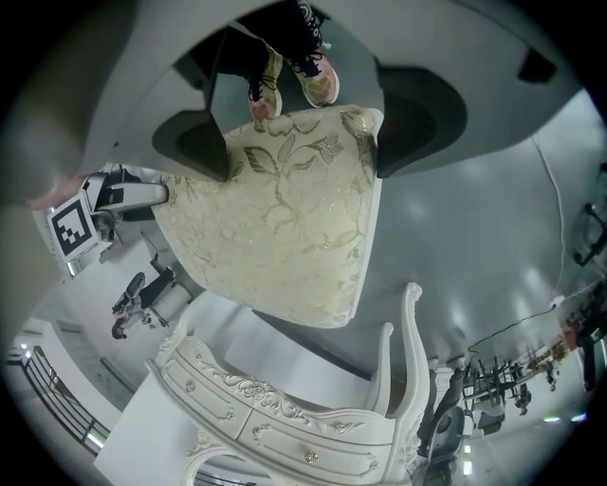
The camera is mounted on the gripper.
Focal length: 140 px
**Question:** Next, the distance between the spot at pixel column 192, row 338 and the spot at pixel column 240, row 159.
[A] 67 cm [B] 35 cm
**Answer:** [A]

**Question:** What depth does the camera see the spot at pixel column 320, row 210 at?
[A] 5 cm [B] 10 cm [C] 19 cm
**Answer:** [B]

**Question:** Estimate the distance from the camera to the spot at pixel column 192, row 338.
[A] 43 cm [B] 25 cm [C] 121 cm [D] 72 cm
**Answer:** [A]

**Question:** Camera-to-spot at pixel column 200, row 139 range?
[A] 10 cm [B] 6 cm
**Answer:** [B]

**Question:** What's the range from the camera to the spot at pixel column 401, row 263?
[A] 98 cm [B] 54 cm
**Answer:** [B]

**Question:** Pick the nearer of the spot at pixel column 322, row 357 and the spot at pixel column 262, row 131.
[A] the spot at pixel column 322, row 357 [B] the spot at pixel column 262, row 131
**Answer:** [B]

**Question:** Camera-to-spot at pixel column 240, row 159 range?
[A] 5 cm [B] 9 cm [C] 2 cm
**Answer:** [B]

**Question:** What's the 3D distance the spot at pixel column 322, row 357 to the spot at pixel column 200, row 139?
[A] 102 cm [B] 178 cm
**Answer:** [B]

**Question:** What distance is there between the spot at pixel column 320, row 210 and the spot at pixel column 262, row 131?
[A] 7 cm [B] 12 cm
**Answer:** [A]

